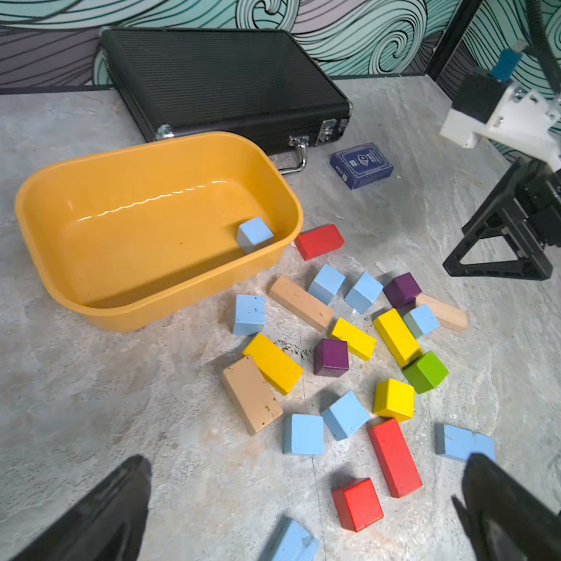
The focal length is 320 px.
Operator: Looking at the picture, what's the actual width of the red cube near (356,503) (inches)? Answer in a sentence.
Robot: The span of the red cube near (356,503) from edge to edge is 1.4in.
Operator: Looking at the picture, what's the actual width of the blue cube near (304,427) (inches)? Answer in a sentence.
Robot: The span of the blue cube near (304,427) from edge to edge is 1.4in.
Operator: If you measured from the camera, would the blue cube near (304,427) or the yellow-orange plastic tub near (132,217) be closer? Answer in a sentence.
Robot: Of the blue cube near (304,427) and the yellow-orange plastic tub near (132,217), the one in front from the camera's view is the blue cube.
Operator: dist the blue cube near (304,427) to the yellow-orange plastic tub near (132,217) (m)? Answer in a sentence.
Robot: Measured point to point, the blue cube near (304,427) and the yellow-orange plastic tub near (132,217) are 0.284m apart.
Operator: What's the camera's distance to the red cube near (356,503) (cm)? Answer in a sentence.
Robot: From where the picture was taken, the red cube near (356,503) is about 26.4cm away.
